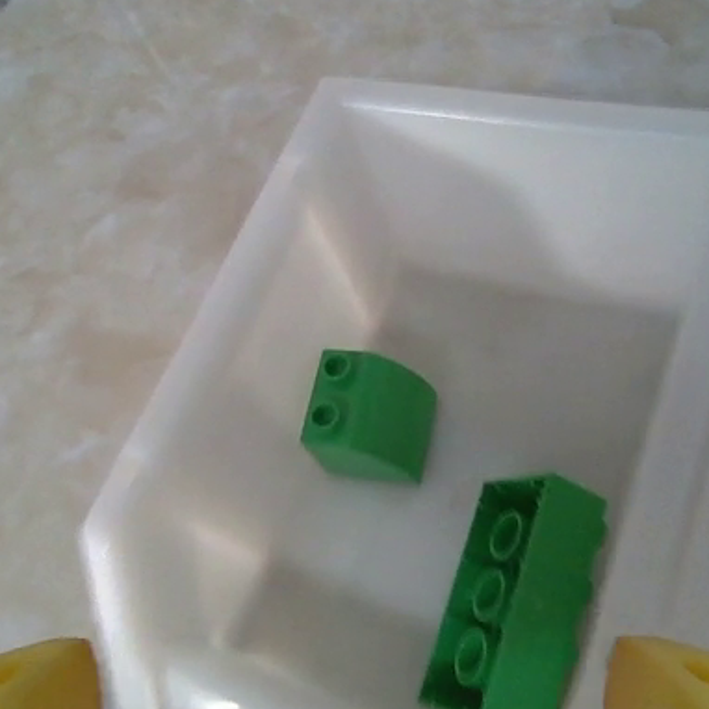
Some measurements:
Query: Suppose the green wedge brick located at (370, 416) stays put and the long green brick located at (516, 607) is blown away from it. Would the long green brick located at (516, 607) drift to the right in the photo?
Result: Yes.
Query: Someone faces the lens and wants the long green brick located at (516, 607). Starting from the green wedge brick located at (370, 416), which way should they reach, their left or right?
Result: Left.
